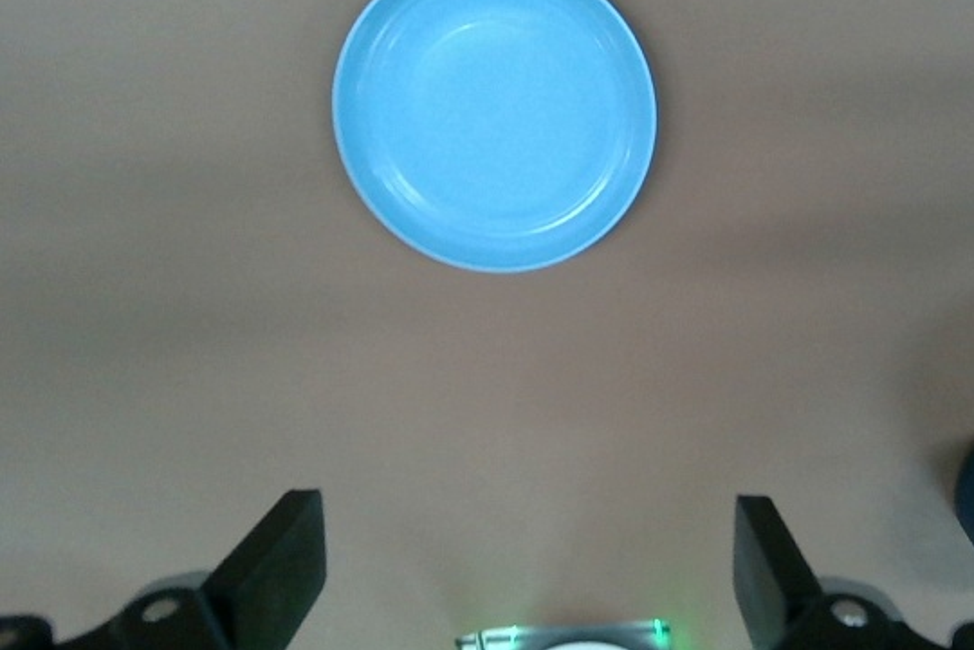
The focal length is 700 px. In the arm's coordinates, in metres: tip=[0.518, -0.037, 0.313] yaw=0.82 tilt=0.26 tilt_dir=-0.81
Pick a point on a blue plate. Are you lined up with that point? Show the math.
Blue plate: pixel (495, 112)
Going straight down, the gripper lands at: (566, 171)
Error right in the picture ≈ -0.045 m
Error up in the picture ≈ 0.038 m
Picture right, in the arm's axes = (cos(yaw), sin(yaw)) = (cos(0.82), sin(0.82)) = (0.682, 0.731)
Picture up, in the arm's axes = (-sin(yaw), cos(yaw)) = (-0.731, 0.682)
Move = error right × picture right + error up × picture up = -0.045 × (0.682, 0.731) + 0.038 × (-0.731, 0.682) = (-0.058, -0.007) m
New position = tip + move = (0.518, -0.037) + (-0.058, -0.007) = (0.460, -0.044) m
Distance to move = √((-0.058)² + (-0.007)²) = 0.058 m
Lined up (within 0.02 m)? 0.058 ≥ 0.02, so no
